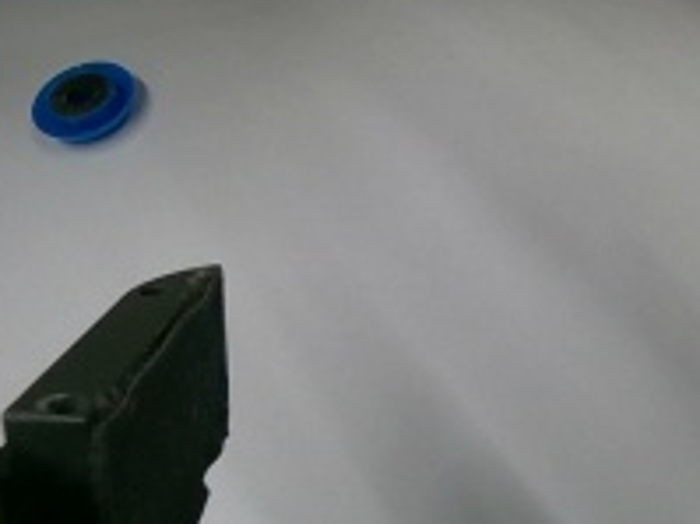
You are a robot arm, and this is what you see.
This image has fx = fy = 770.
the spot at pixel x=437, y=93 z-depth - 211 millimetres.
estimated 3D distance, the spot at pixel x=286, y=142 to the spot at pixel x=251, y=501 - 97 millimetres.
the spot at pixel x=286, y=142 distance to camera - 211 millimetres.
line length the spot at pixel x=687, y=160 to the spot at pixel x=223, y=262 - 119 millimetres.
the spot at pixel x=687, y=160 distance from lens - 186 millimetres.
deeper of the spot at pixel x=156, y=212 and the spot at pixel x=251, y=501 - The spot at pixel x=156, y=212.
